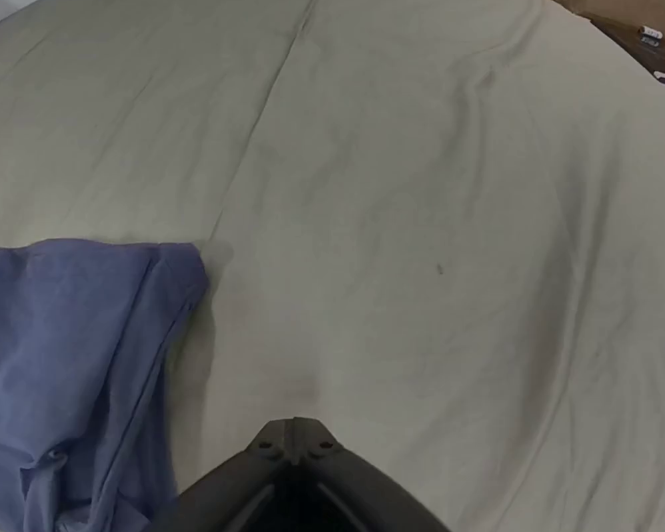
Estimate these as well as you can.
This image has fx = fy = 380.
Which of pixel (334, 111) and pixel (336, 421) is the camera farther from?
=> Pixel (334, 111)
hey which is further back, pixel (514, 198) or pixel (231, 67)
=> Pixel (231, 67)
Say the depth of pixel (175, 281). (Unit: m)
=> 0.187 m
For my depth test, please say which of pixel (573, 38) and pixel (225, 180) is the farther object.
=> Pixel (573, 38)
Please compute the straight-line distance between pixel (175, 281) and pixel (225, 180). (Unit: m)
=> 0.087 m
